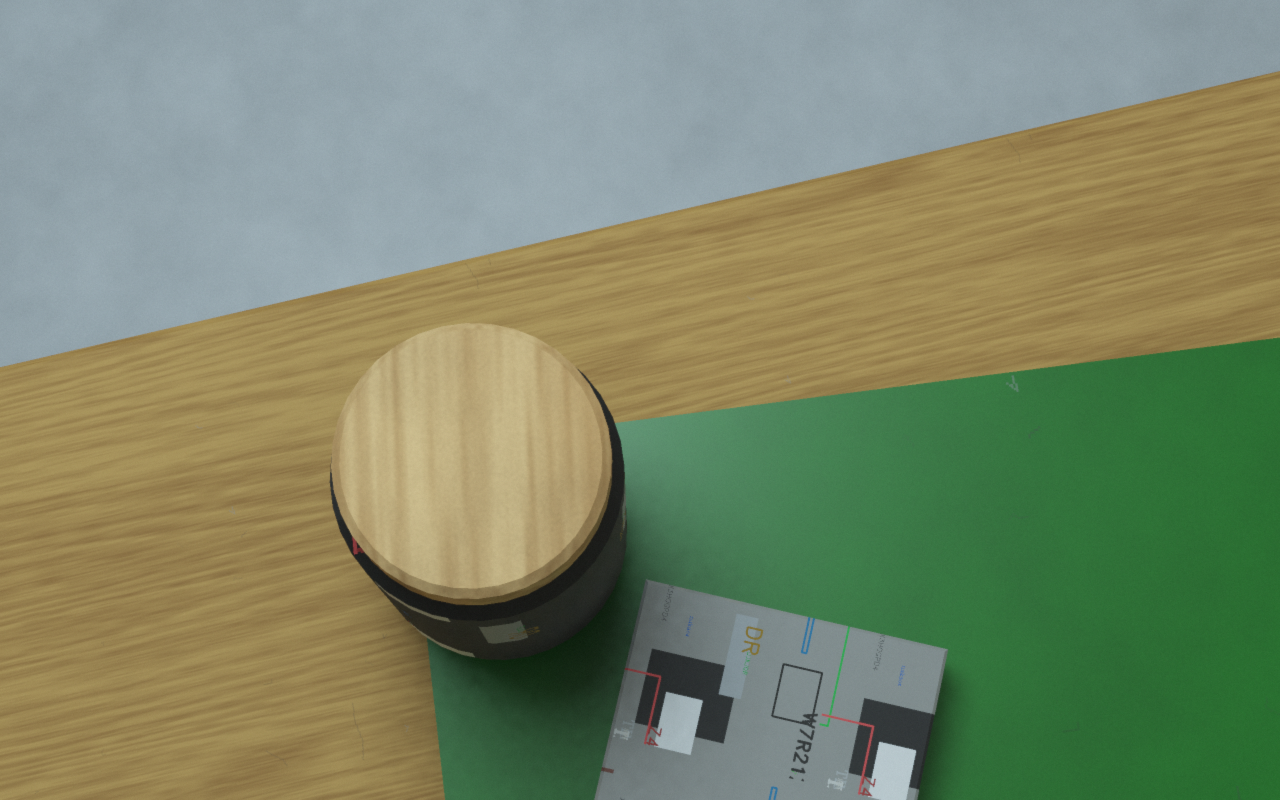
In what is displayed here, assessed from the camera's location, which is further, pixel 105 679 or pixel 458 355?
pixel 105 679

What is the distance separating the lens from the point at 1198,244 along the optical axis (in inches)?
25.07

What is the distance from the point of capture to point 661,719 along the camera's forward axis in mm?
587

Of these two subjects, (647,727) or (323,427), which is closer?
(647,727)

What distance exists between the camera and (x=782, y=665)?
590 mm

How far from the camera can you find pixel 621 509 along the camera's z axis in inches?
21.04

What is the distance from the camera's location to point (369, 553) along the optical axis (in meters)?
0.504

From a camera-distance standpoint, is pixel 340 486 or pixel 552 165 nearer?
pixel 340 486

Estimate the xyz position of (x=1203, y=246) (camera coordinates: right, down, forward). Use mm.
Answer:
(153, -42, 637)

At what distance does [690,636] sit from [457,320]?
0.110m

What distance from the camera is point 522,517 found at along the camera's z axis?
0.504 m

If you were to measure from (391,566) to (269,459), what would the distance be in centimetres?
13.2

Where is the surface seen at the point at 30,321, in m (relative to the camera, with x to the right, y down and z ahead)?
(-0.331, -0.043, 1.274)

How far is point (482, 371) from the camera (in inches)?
20.12

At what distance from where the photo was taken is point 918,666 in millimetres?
590

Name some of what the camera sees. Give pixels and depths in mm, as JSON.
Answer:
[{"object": "jar", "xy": [482, 489], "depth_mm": 506}]

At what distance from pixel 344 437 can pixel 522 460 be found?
0.039 m

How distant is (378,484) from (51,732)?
157 millimetres
